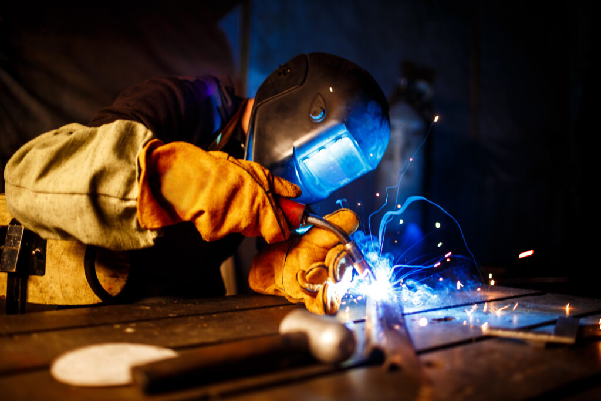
the welding helmet width: 27.5 centimetres
the grinding disc at (x=105, y=363) length estimate: 13.0 centimetres
nearer the camera, the orange leather welding glove at (x=209, y=192) or the grinding disc at (x=105, y=363): The grinding disc
the welding helmet z-depth: 94.2 centimetres
